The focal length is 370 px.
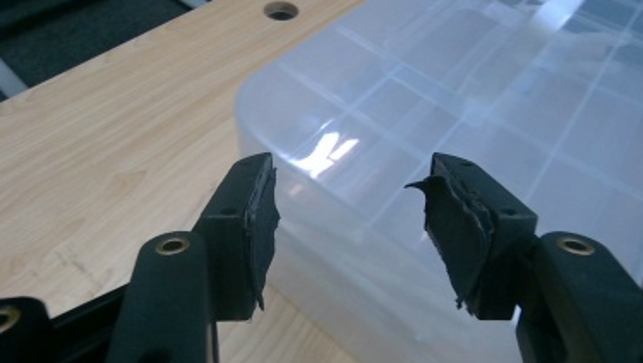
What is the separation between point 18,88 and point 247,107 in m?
1.408

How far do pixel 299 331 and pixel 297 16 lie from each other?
16.73 inches

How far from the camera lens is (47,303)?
0.932 ft

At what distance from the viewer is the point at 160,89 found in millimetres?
424

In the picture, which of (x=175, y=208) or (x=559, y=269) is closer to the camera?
(x=559, y=269)

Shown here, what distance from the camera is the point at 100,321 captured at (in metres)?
0.066

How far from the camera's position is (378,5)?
336 mm

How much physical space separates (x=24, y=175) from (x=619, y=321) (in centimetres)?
43.5

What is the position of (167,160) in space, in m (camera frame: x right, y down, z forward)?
(-0.152, -0.021, 0.368)

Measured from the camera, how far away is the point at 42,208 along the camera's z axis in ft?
1.079

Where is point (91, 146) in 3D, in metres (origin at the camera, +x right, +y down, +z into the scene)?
(-0.228, -0.035, 0.371)

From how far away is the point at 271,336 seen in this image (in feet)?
0.923

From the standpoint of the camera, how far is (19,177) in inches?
13.59

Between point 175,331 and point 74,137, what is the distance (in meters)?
0.400

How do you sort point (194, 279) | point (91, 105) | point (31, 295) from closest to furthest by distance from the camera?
point (194, 279) < point (31, 295) < point (91, 105)

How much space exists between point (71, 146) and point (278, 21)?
0.995 feet

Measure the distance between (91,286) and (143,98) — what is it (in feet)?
0.700

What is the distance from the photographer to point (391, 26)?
328 millimetres

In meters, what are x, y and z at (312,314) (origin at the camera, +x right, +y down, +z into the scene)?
(-0.006, 0.101, 0.282)

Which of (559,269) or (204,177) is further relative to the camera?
(204,177)

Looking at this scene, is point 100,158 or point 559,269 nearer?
point 559,269

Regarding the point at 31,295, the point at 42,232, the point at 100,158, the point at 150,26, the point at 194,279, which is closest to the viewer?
the point at 194,279

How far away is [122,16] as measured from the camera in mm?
1584
